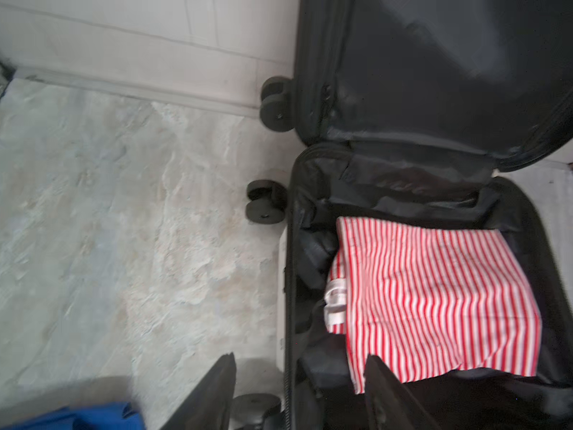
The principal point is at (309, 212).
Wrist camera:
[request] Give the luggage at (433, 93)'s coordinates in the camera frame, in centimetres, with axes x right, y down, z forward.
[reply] 16.8, -15.8, 30.1
